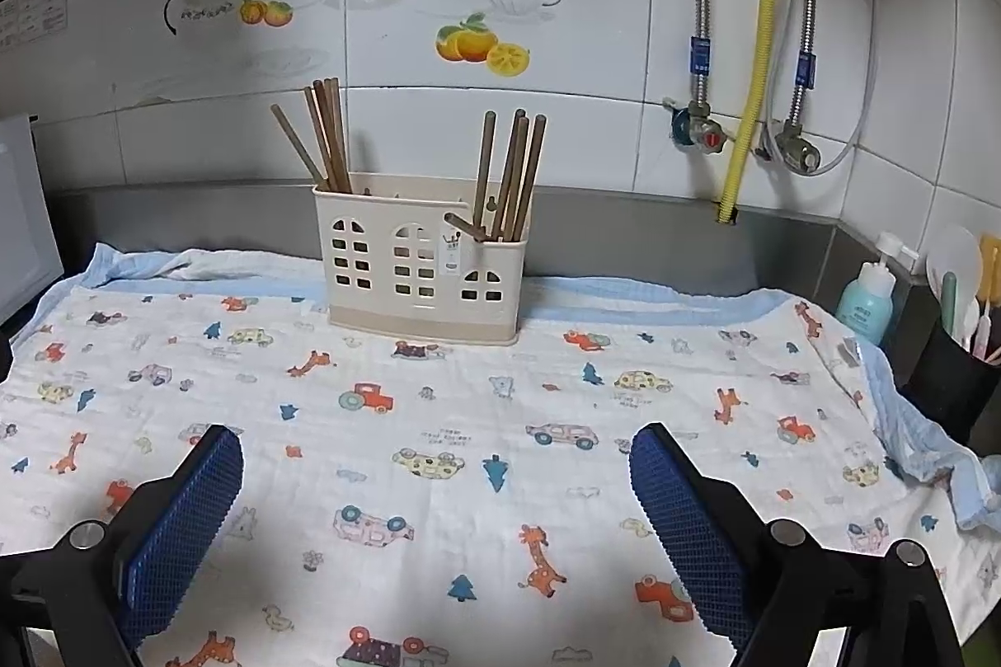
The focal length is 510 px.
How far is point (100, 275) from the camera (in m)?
0.59
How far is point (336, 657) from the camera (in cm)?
22.1
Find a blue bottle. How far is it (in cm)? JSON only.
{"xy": [867, 299], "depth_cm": 39.6}
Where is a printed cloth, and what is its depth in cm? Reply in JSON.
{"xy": [434, 472], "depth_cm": 34.6}
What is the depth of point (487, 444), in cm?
37.1
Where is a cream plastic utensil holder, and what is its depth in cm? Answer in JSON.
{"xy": [422, 266], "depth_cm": 45.6}
